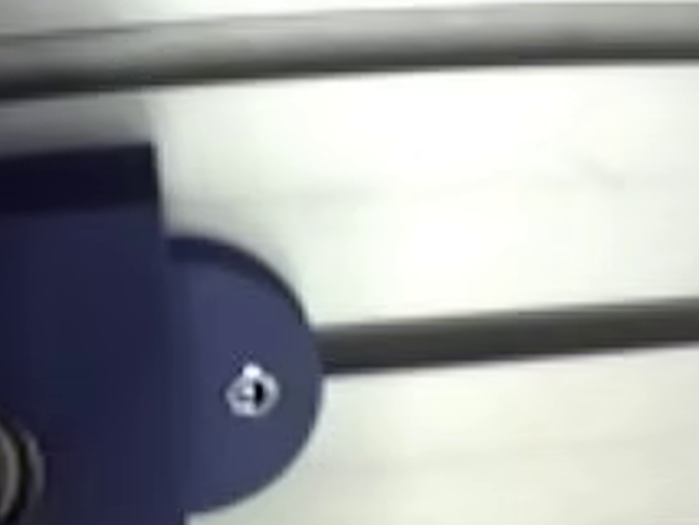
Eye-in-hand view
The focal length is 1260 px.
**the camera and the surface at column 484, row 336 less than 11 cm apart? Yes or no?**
no

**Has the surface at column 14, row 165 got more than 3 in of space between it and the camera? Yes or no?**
yes

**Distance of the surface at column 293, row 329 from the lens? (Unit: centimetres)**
around 18.9 cm

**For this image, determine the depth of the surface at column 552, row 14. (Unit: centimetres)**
around 19.0 cm

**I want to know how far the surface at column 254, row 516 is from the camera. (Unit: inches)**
around 8.3 in

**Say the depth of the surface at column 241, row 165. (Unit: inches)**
around 7.3 in

